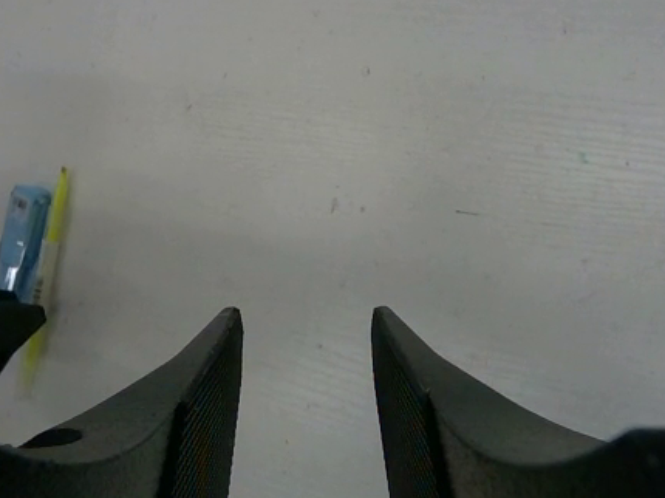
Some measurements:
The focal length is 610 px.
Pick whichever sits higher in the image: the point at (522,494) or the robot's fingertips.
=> The robot's fingertips
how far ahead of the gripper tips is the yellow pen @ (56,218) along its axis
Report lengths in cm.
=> About 15.5cm
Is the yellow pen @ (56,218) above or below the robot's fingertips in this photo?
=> Above
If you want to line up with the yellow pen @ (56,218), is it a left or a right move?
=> Left
